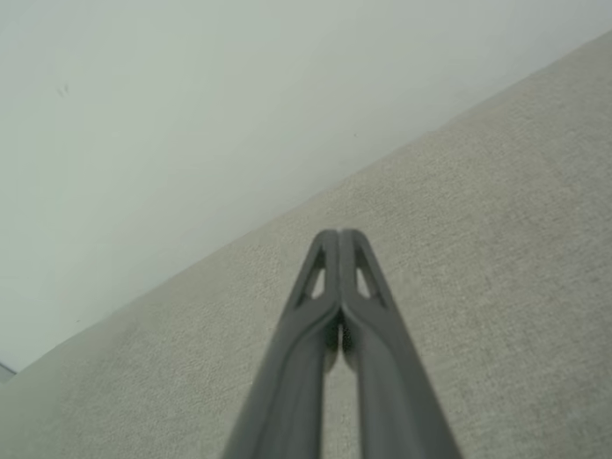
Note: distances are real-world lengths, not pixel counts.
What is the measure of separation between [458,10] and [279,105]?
26.7 centimetres

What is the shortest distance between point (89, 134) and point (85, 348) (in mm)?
313

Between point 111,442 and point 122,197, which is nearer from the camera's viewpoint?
point 111,442

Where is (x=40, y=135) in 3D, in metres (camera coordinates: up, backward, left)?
(0.142, -0.663, 0.398)

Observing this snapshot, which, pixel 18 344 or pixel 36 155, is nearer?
pixel 36 155

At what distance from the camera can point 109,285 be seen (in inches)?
33.05

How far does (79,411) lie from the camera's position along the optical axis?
41.5 centimetres

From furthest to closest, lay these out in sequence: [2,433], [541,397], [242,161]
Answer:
1. [242,161]
2. [2,433]
3. [541,397]

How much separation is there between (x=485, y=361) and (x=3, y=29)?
69.9 cm

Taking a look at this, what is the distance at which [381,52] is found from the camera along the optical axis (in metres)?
0.559

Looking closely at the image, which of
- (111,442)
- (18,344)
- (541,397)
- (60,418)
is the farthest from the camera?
(18,344)

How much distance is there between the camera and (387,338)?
0.072m

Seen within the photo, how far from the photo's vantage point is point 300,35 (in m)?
0.555

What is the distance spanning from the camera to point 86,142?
665 mm

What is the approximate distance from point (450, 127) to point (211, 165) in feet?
1.286

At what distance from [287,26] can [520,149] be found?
1.215 feet

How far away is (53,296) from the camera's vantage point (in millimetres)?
867

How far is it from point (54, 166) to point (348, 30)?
0.498 m

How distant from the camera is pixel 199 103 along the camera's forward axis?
2.025 feet

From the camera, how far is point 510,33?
21.03 inches

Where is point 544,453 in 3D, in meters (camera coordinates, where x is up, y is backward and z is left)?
(-0.086, -0.158, -0.091)

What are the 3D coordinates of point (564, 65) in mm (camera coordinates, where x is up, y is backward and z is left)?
(149, -367, -233)

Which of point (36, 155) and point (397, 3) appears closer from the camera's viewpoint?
point (397, 3)
